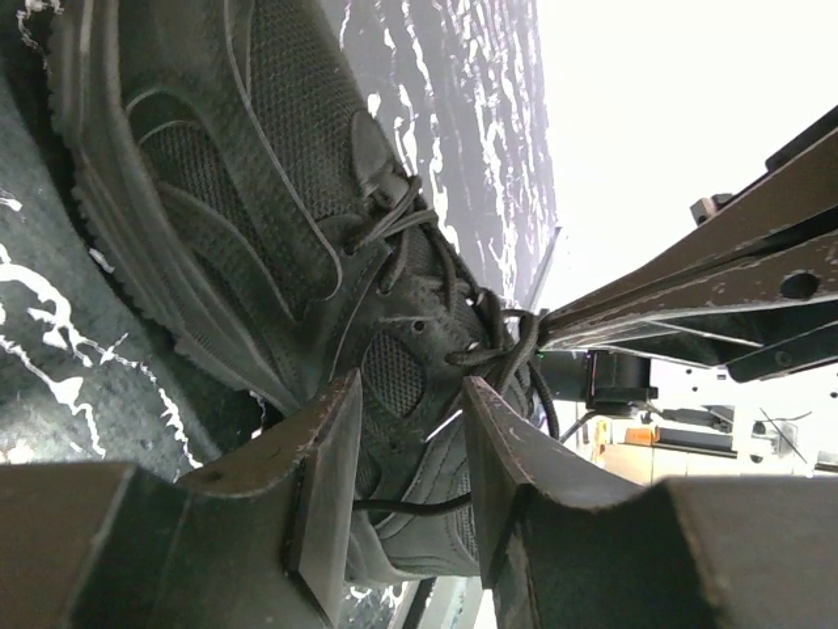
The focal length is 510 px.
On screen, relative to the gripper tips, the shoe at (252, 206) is higher.
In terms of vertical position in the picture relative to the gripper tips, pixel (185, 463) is further down.
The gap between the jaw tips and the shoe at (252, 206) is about 6.7 centimetres.
